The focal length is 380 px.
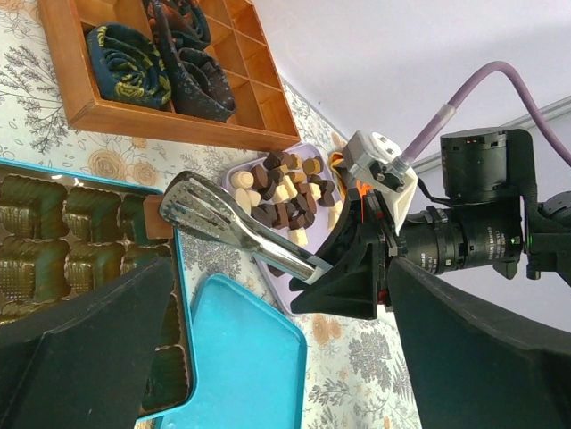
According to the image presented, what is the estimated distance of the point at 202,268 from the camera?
0.425 m

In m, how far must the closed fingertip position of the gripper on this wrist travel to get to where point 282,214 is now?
0.399

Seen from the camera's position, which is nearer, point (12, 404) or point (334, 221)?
point (12, 404)

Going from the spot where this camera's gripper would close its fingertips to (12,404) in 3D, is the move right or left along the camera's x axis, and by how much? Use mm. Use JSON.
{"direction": "left", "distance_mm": 44}

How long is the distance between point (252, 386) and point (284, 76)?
599mm

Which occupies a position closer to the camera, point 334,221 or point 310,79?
point 334,221

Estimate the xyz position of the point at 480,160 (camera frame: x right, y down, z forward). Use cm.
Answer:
(15.6, -4.3, 30.6)

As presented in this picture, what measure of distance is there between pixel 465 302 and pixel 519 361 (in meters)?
0.031

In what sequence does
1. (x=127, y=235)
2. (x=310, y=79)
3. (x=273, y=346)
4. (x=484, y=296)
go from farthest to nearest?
1. (x=484, y=296)
2. (x=310, y=79)
3. (x=273, y=346)
4. (x=127, y=235)

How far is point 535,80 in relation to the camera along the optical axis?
32.04 inches

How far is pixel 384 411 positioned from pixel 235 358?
34.6cm

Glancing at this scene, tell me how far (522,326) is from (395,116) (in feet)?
2.883

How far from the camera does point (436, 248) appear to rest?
0.322 meters

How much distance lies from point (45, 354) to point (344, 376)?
561mm

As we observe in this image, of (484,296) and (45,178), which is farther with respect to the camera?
(484,296)

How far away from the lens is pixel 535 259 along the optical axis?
0.298m

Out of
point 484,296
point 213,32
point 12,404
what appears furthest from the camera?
point 484,296

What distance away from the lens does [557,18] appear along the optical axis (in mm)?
688

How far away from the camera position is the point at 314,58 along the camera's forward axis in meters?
0.751

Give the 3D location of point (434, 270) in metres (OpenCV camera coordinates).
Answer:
(0.129, 0.048, 0.330)

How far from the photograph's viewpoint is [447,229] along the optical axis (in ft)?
1.058

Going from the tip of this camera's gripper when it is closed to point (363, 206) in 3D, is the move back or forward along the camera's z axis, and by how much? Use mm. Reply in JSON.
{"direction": "forward", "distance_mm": 184}

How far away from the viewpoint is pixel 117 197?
316 mm

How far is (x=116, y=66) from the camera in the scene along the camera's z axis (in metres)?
0.381

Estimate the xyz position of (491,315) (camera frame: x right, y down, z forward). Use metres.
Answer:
(0.049, 0.024, 0.090)

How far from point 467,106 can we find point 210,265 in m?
0.730

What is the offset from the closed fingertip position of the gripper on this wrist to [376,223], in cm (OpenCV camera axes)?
(7.5, -1.3, 15.9)
